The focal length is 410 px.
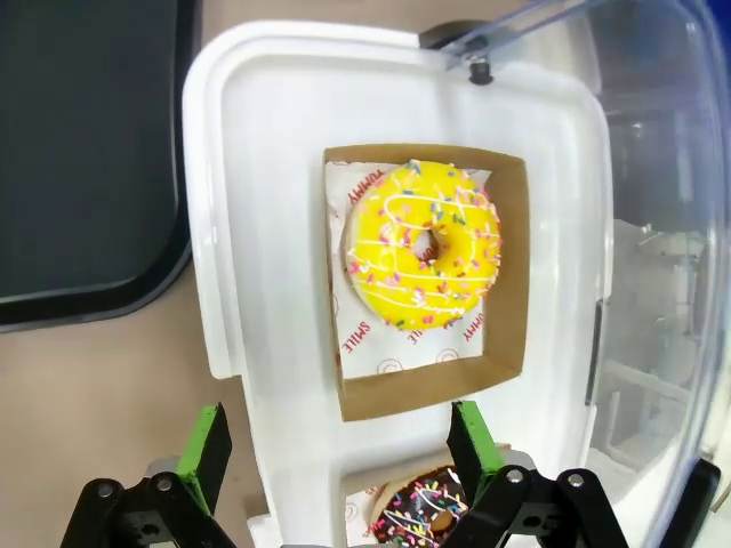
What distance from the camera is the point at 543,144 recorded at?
283 mm

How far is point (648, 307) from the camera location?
334 mm

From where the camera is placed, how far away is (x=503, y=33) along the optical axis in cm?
16.9

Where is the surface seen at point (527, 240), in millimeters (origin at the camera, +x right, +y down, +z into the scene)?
(101, -26, 245)

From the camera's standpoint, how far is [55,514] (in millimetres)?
187

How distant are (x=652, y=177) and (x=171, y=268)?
408 mm

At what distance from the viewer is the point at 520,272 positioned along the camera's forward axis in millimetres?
251

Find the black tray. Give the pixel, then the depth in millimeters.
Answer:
[80,148], 173 millimeters

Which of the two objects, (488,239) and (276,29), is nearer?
(276,29)

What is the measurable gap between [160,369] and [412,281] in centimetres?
14.7

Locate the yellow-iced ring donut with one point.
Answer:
(425, 244)

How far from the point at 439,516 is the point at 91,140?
1.022 ft

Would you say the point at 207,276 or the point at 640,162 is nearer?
the point at 207,276

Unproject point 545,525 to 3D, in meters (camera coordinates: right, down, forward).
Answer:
(0.046, 0.062, 0.086)

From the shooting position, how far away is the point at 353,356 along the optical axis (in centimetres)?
24.4

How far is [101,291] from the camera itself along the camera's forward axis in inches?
7.40

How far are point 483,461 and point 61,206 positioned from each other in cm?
22.4

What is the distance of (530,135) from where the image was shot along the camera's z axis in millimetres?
277

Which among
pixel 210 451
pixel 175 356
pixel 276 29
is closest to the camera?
pixel 210 451
